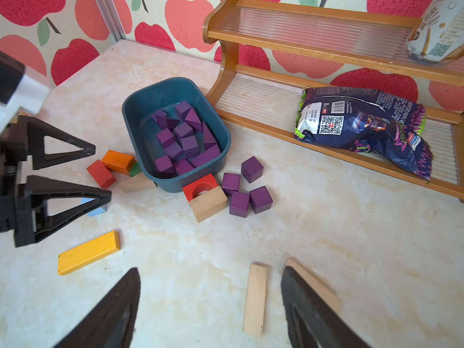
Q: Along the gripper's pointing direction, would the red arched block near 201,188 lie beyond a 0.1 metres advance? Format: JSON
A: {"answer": true}
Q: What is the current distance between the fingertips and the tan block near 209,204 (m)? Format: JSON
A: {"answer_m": 0.224}
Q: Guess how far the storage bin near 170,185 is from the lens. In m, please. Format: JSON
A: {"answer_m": 0.318}
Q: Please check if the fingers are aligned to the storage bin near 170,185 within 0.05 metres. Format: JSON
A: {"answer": false}
